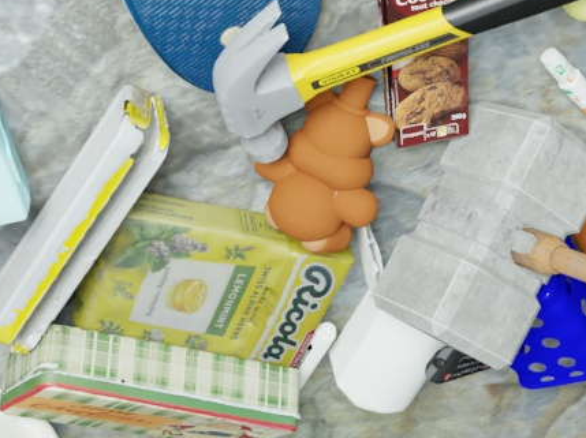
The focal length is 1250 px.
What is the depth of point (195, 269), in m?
0.89
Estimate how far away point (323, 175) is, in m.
0.81
